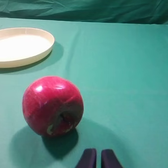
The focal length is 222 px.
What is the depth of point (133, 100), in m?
0.377
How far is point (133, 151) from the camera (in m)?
0.292
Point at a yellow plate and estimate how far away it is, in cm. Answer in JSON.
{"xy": [11, 47], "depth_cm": 53.4}
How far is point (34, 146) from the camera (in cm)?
29.9
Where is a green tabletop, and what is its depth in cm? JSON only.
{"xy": [156, 88], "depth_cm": 40.4}
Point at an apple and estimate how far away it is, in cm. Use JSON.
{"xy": [52, 105], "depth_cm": 26.1}
